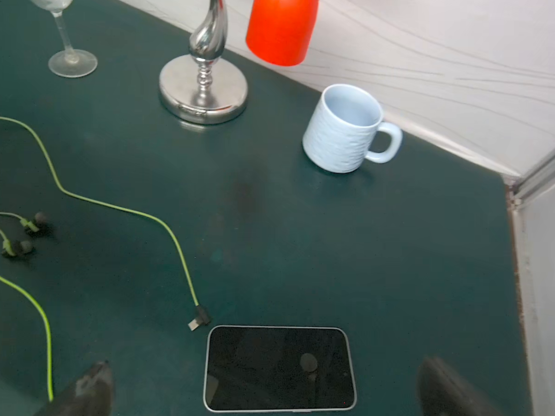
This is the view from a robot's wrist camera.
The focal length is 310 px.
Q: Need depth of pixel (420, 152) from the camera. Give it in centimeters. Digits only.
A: 59.9
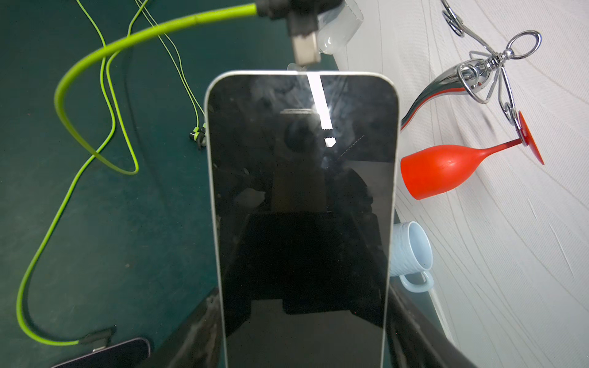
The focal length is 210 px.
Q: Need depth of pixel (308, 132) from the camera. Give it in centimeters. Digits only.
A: 8.3
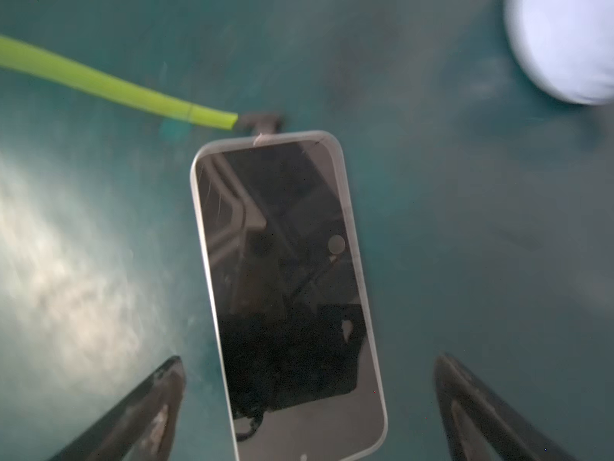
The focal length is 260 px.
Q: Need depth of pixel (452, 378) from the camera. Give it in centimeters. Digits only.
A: 8.8
